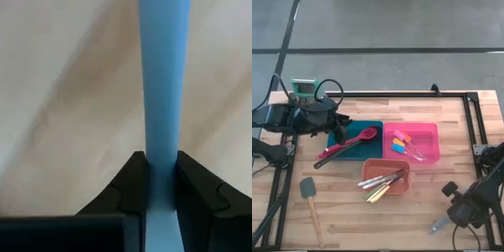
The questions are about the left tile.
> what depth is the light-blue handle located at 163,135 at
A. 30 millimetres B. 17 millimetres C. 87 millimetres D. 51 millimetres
C.
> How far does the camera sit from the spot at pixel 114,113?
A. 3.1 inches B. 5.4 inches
B.
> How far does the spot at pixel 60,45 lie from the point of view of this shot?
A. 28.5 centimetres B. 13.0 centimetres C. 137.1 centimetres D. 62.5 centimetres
B.
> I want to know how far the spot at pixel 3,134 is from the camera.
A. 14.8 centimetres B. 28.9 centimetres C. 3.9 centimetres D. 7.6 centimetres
A.
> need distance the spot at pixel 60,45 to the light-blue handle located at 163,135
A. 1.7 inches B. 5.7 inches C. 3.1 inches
C.
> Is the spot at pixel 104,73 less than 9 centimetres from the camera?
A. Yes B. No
B.
